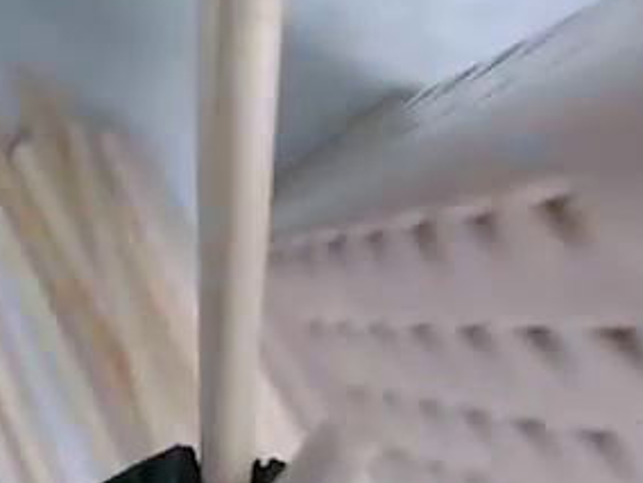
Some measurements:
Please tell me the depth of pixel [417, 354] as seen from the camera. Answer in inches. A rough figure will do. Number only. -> 7
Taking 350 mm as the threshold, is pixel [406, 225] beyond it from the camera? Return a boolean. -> false
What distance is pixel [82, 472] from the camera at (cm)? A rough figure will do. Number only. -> 22
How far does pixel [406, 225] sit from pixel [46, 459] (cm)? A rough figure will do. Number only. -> 11
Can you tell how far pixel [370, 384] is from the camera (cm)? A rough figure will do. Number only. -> 20
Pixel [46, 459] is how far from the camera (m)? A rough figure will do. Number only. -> 0.22
